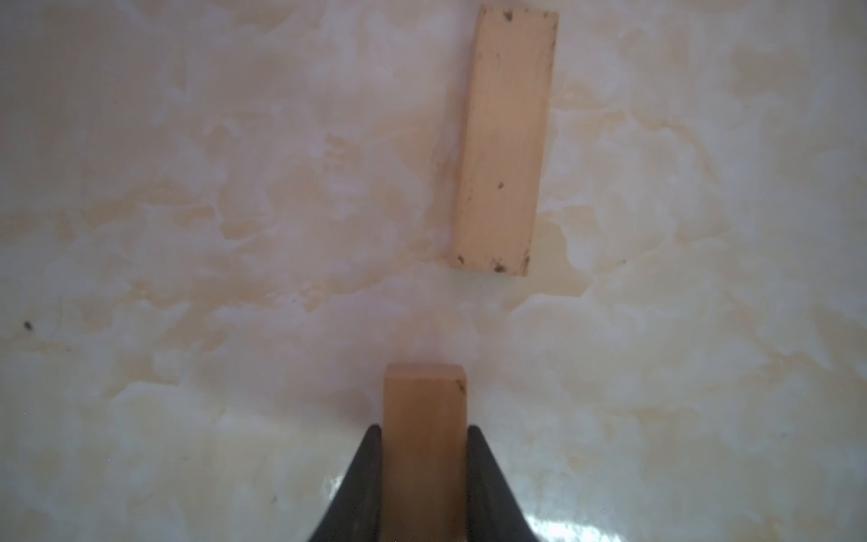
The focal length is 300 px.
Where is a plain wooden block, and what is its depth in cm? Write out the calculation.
Location: (516, 32)
Edge pixels: (464, 134), (544, 144)
Apparent size = √((544 − 464)² + (144 − 134)²) = 81 px
Real size ≈ 2.5 cm
Depth = focal length × real size ÷ apparent size = 300 × 2.5 ÷ 81 = 9.3 cm
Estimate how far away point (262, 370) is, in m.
0.11
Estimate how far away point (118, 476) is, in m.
0.11
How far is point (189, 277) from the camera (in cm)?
10.9
